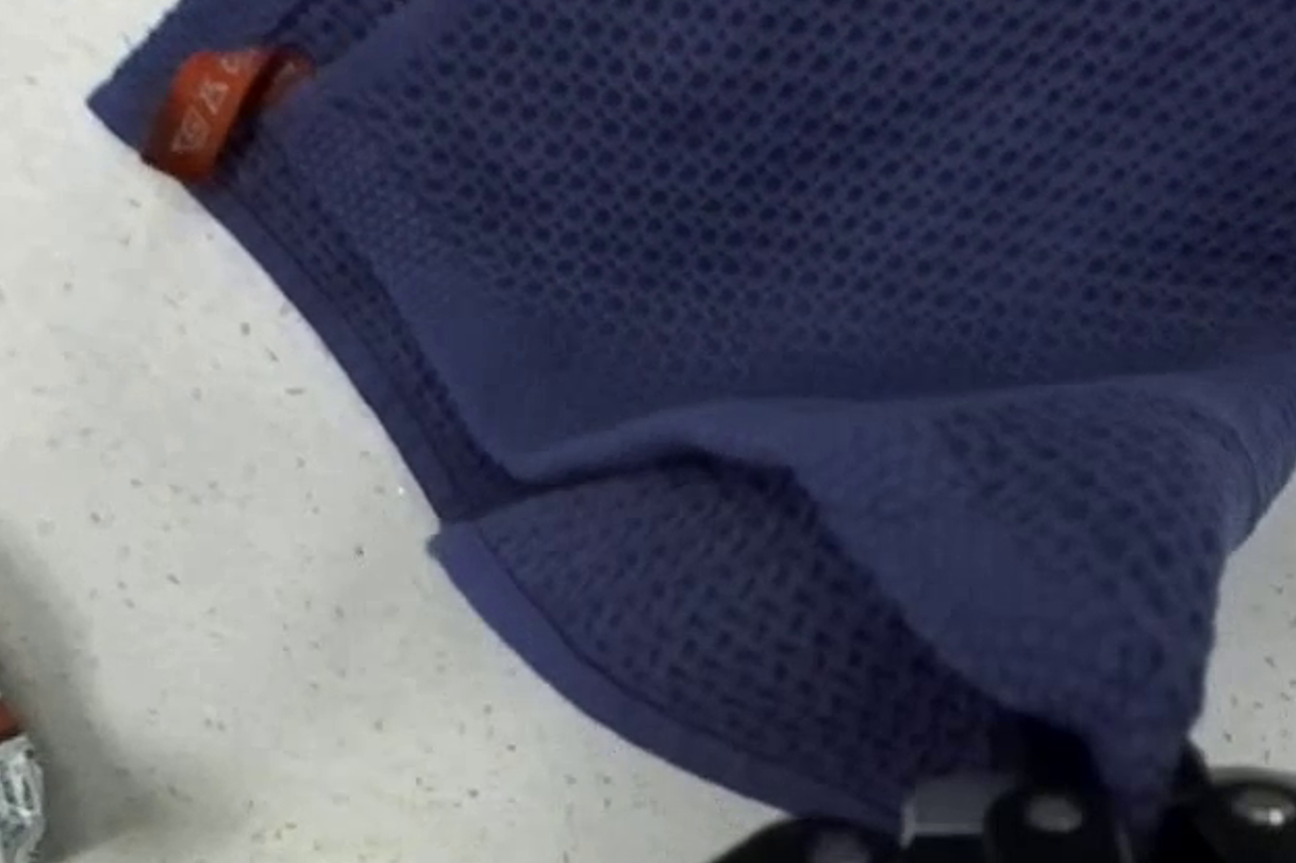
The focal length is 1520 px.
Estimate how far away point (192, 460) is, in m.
0.338
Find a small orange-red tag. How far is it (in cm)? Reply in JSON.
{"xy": [231, 84], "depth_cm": 28.7}
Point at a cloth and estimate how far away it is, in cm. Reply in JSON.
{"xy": [795, 192], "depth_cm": 28.2}
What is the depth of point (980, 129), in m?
0.273
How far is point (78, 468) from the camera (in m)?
0.341
